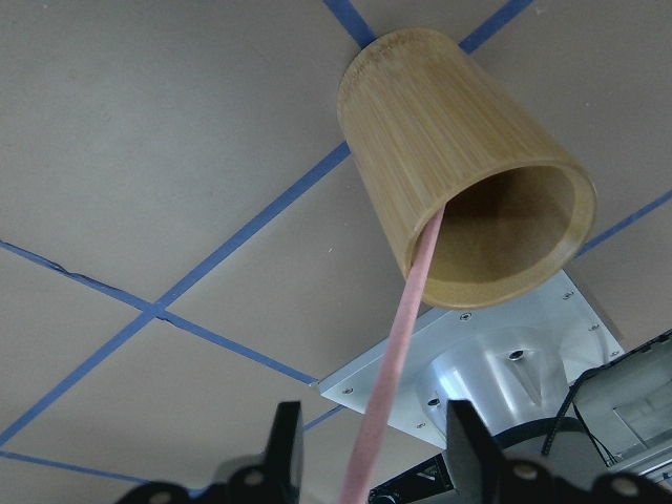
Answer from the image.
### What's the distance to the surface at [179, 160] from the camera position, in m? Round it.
0.28 m.

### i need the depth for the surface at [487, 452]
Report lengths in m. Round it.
0.12 m.

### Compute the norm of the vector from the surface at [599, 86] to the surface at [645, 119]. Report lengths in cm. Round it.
6 cm.

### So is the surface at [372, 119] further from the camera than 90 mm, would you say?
Yes.

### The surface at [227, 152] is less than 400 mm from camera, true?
Yes.

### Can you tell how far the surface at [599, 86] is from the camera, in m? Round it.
0.31 m.

